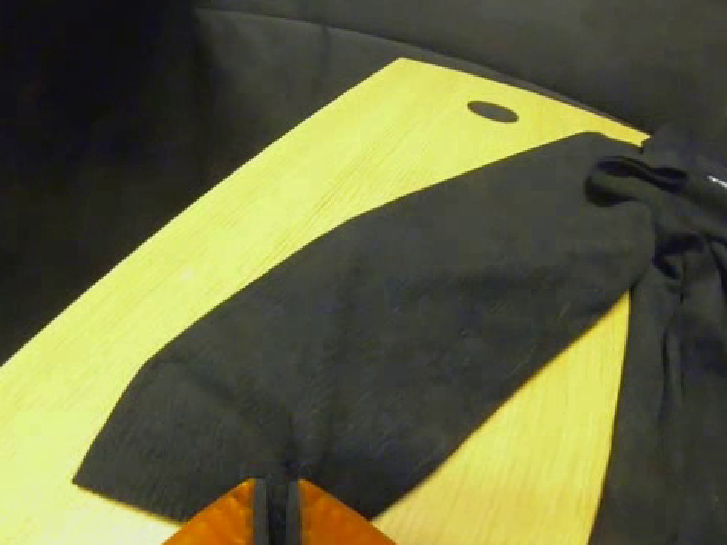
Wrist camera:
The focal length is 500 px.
The surface at column 58, row 130 appears at a camera distance of 500mm.
Of the surface at column 684, row 343 and the surface at column 489, row 464, the shallower in depth is the surface at column 489, row 464.
Of the black sleeve at column 378, row 340 and the surface at column 323, row 461, nearest the camera position is the surface at column 323, row 461.
Along the camera's viewing axis, the surface at column 541, row 467 is 155mm out.
